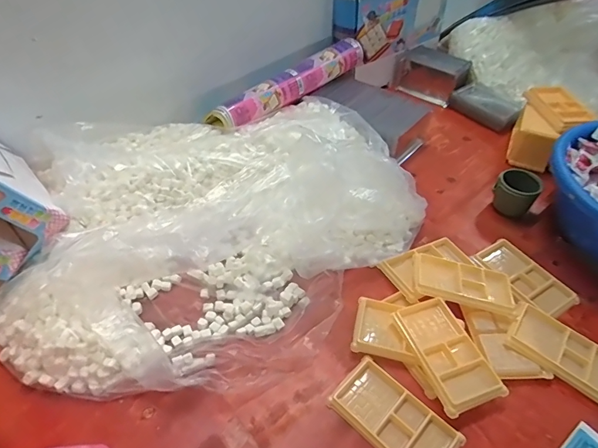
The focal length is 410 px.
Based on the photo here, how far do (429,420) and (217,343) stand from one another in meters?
0.265

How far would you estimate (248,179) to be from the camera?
2.179 ft

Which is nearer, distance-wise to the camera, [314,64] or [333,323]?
[333,323]

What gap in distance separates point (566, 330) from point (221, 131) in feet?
2.000

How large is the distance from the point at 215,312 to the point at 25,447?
9.64 inches

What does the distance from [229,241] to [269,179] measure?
117mm

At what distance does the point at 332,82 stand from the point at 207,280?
51.8 cm

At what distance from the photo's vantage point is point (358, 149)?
0.603 metres

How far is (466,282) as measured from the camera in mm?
574

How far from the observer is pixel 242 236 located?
0.660 meters

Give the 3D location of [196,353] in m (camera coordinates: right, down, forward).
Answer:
(-0.126, 0.160, 0.504)

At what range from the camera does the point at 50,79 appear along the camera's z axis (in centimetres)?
61.2

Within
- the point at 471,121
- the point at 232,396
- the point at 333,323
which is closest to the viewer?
the point at 232,396

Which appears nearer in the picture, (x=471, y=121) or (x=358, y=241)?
(x=358, y=241)

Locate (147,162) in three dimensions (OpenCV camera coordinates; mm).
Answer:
(-237, -97, 643)

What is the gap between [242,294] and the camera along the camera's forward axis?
574 millimetres

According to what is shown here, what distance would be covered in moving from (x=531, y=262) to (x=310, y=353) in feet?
1.222

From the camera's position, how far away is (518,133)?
77.6 centimetres

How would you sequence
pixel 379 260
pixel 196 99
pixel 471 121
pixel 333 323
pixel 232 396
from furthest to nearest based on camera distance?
pixel 471 121
pixel 196 99
pixel 379 260
pixel 333 323
pixel 232 396

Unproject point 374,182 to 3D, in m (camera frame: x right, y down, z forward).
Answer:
(0.113, -0.062, 0.621)

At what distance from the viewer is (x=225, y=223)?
2.059 feet

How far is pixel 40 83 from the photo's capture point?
0.601 m

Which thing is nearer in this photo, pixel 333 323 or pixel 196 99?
pixel 333 323
